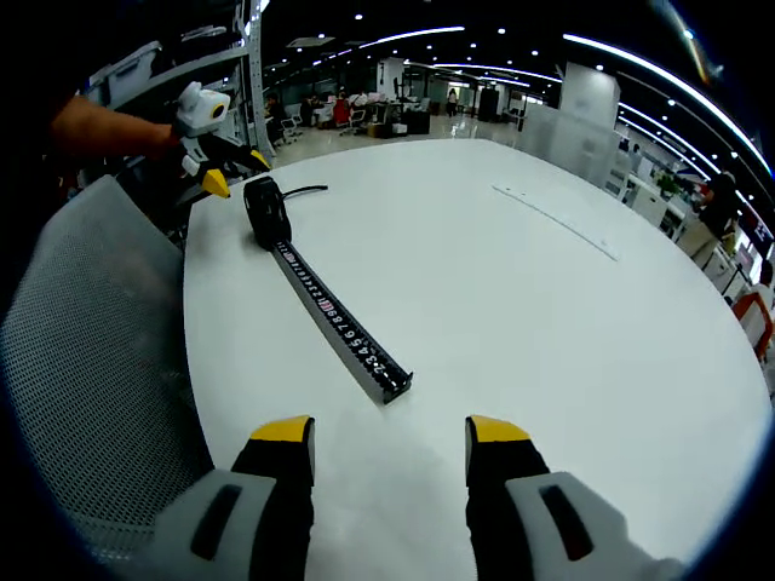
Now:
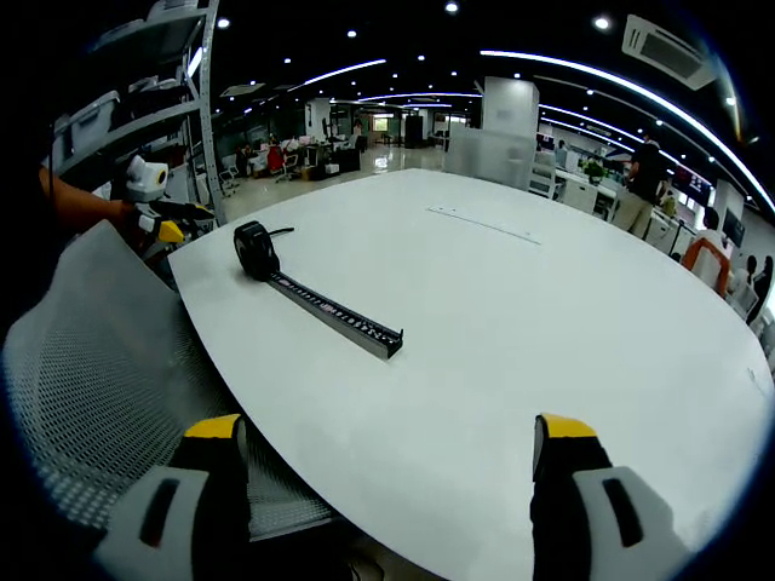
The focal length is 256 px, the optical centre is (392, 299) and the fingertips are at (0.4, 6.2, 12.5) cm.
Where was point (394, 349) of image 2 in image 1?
[396, 393]
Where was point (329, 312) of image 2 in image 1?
[326, 314]
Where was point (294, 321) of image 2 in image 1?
[285, 314]
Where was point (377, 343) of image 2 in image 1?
[374, 379]
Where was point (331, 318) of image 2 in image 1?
[326, 324]
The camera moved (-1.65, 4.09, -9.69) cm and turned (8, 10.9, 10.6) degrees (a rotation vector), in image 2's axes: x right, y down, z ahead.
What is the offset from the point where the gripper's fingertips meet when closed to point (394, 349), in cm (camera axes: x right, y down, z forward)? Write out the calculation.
Same point in image 1: (396, 393)
Lens distortion: small
Corrected for the turn = (396, 393) rotated by (-8, -10.9, -10.6) degrees = (368, 439)
Parallax in y = 439 - 349 = 90 px
Pixels from centre = 439 - 299 = 140 px
Depth = (focal length * move down - pixels from centre * move ahead) / parallax = (256 * 4.09 - 140 * (-9.69)) / 90 = (1047.04 - (-1356.6)) / 90 = 2403.64 / 90 = 26.7 cm
Right of the camera = (x - centre x) * depth / focal length = (394 - 392) * 26.7 / 256 = 0.2 cm
Down from the camera = (y - centre y) * depth / focal length = (349 - 299) * 26.7 / 256 = 5.2 cm
From the fingertips = (right, down, depth) - fingertips = (0.2, 5.2, 26.7) - (0.4, 6.2, 12.5) = (-0.2, -1.0, 14.2) cm
Would the fingertips close on that exact spot? no
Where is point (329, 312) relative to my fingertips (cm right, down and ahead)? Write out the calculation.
Same point in image 1: (326, 314)
Lens distortion: small
Corrected for the turn = (326, 314) rotated by (-8, -10.9, -10.6) degrees = (277, 371)
Parallax in y = 371 - 312 = 59 px
Pixels from centre = 371 - 299 = 72 px
Depth = (focal length * move down - pixels from centre * move ahead) / parallax = (256 * 4.09 - 72 * (-9.69)) / 59 = (1047.04 - (-697.68)) / 59 = 1744.72 / 59 = 29.6 cm
Right of the camera = (x - centre x) * depth / focal length = (329 - 392) * 29.6 / 256 = -7.3 cm
Down from the camera = (y - centre y) * depth / focal length = (312 - 299) * 29.6 / 256 = 1.5 cm
From the fingertips = (right, down, depth) - fingertips = (-7.3, 1.5, 29.6) - (0.4, 6.2, 12.5) = (-7.7, -4.7, 17.1) cm
Would the fingertips close on that exact spot? no
